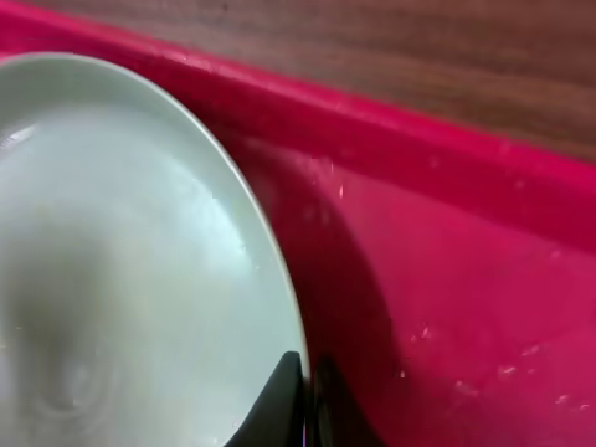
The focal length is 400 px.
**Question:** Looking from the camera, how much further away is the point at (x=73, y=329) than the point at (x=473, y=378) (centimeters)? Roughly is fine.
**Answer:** about 4 cm

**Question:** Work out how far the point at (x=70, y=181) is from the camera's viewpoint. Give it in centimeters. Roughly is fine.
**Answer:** about 14 cm

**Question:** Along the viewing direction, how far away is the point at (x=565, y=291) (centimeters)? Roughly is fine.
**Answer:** about 9 cm

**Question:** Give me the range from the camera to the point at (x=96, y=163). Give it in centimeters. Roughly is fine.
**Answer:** about 13 cm

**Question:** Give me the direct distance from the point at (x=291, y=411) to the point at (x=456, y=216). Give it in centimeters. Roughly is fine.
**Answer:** about 6 cm

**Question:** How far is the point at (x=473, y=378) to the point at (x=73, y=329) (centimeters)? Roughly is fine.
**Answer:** about 13 cm

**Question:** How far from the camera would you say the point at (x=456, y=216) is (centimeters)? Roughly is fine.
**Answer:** about 10 cm

